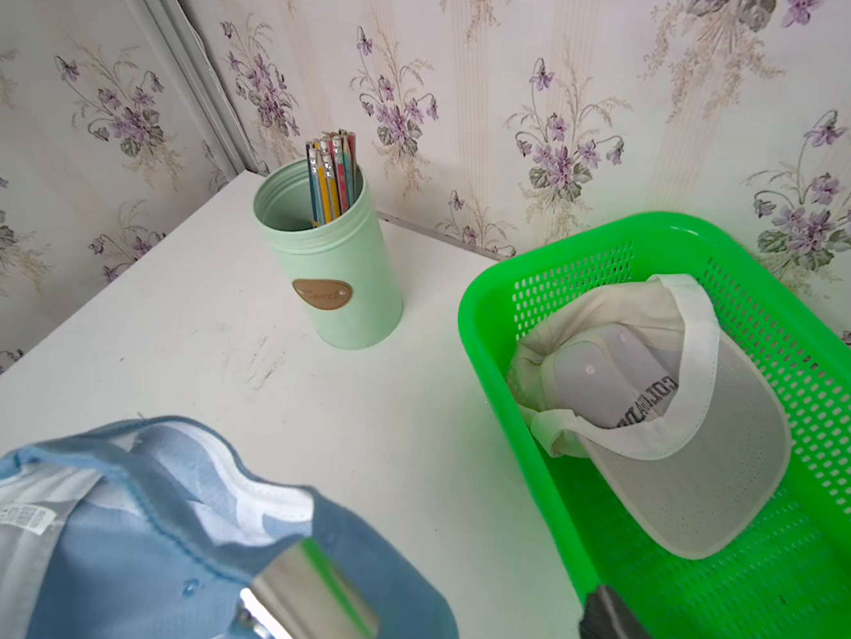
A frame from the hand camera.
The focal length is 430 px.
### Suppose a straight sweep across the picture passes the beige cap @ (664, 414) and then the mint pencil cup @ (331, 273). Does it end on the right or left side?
left

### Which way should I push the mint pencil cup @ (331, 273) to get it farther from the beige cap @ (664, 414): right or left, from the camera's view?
left

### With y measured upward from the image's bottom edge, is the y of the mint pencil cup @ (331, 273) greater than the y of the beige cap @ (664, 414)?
yes

